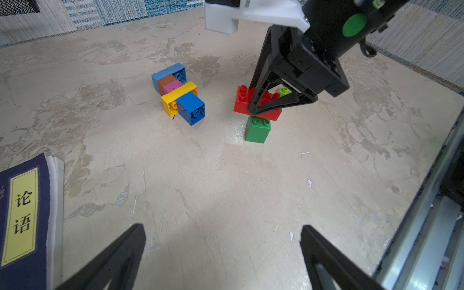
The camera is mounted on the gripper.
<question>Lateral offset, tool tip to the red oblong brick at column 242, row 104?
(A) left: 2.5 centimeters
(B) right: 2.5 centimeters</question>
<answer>B</answer>
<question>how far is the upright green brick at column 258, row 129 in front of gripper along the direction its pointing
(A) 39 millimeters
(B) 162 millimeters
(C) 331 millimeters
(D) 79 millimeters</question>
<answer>B</answer>
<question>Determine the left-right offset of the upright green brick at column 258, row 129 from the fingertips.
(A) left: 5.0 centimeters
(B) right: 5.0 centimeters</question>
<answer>B</answer>
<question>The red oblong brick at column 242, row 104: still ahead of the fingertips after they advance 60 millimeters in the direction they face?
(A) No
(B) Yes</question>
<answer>B</answer>
